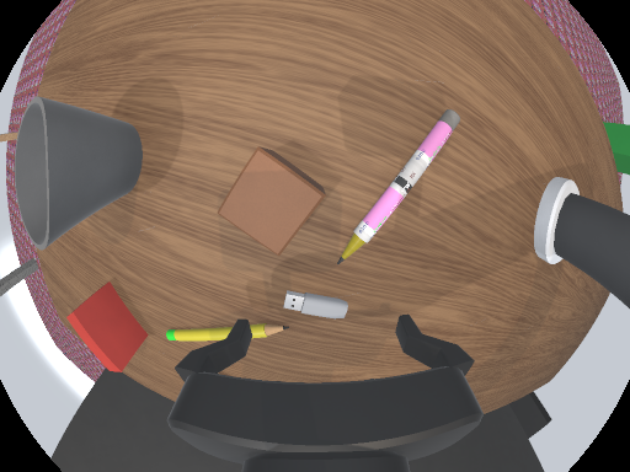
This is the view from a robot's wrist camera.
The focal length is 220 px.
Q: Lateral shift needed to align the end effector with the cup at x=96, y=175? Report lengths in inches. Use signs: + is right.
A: -4.6
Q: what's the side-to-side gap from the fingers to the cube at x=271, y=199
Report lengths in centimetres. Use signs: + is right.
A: -2.3
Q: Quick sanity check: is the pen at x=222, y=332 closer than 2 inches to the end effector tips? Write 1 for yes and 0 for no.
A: 0
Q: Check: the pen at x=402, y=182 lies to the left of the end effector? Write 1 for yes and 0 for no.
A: 0
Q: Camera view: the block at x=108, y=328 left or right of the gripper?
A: left
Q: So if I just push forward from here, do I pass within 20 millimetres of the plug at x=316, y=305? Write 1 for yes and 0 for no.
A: 1
